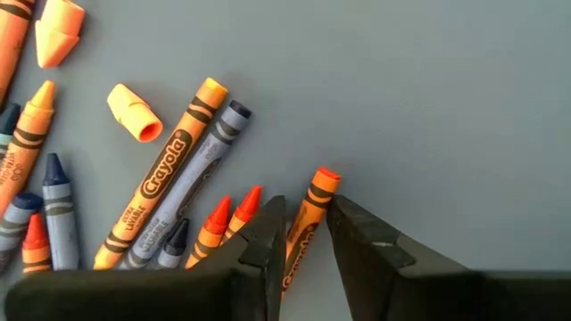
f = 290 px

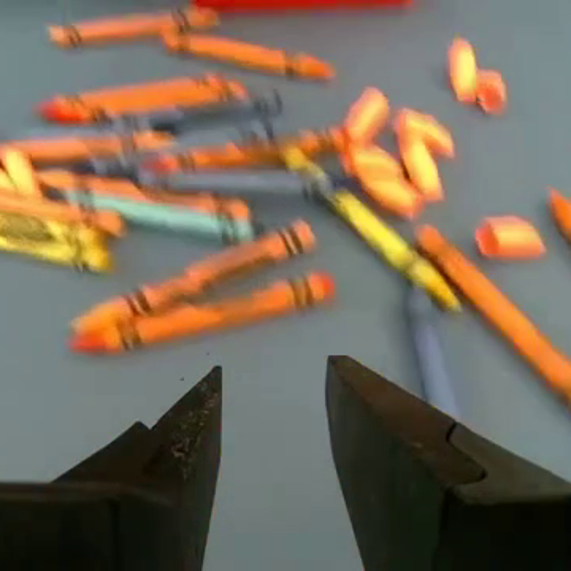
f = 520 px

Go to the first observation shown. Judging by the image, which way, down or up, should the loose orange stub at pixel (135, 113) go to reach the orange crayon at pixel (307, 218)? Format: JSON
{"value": "down"}
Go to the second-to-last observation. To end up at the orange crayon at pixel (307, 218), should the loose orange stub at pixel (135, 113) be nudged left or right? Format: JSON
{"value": "right"}
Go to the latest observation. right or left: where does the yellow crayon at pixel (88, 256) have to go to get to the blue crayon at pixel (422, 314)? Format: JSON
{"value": "right"}
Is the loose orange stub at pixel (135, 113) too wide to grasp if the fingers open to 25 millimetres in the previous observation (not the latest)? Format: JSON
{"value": false}
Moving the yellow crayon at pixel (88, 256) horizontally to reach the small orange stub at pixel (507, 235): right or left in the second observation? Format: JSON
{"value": "right"}
